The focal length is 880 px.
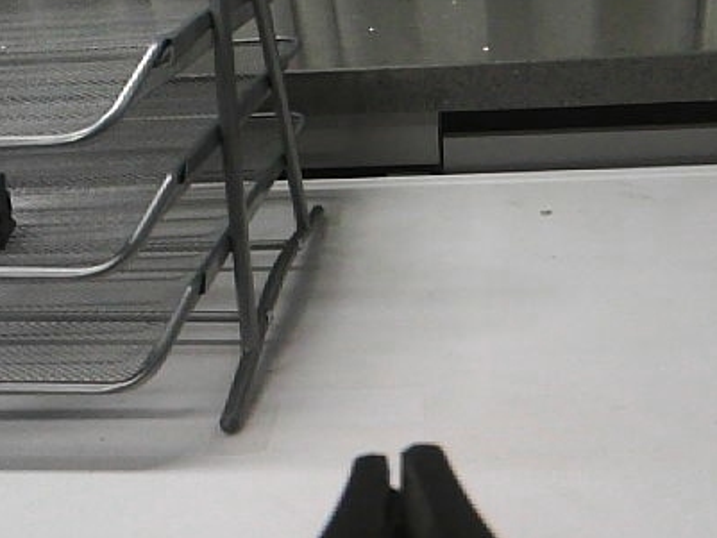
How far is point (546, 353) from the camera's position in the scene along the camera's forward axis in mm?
490

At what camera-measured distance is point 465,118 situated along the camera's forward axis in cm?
75.1

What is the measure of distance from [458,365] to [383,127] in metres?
0.31

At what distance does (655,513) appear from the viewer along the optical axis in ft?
1.21

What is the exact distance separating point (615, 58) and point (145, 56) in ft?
1.40

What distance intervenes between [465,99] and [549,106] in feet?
0.25

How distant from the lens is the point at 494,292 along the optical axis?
556 millimetres

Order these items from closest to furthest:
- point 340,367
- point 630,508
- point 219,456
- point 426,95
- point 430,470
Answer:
point 430,470 → point 630,508 → point 219,456 → point 340,367 → point 426,95

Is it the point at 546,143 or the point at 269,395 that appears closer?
the point at 269,395

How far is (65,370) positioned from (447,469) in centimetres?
44.0

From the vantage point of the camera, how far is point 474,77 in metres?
0.71

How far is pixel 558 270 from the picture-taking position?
577mm

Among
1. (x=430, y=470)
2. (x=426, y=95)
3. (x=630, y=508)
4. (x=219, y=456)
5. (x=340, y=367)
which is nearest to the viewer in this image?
(x=430, y=470)

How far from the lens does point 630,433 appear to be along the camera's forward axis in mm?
420

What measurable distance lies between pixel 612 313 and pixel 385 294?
0.468ft

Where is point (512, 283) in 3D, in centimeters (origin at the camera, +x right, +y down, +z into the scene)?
(10.0, 0.9, 56.7)

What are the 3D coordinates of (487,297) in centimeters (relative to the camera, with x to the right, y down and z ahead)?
(8.1, 1.8, 55.2)

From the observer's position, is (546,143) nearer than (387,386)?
No

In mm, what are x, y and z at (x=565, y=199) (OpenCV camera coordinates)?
(161, -54, 680)

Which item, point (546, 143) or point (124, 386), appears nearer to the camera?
point (124, 386)

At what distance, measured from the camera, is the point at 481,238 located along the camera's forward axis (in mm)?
630

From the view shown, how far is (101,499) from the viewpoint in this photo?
41.0 centimetres

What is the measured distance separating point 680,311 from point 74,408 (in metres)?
0.35
